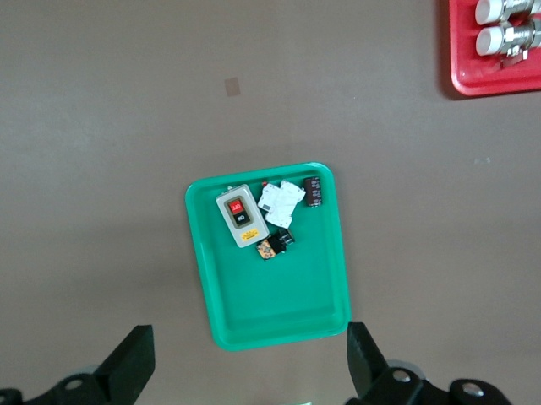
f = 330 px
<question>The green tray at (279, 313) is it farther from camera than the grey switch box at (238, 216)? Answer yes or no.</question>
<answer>yes</answer>
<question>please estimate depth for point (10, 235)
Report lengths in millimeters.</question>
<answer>605 mm</answer>
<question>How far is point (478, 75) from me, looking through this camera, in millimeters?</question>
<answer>578 mm</answer>
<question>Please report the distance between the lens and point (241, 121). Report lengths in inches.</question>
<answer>22.9 in</answer>
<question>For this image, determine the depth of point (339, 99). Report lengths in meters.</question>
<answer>0.579 m</answer>
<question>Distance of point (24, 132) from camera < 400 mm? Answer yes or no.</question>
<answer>no</answer>
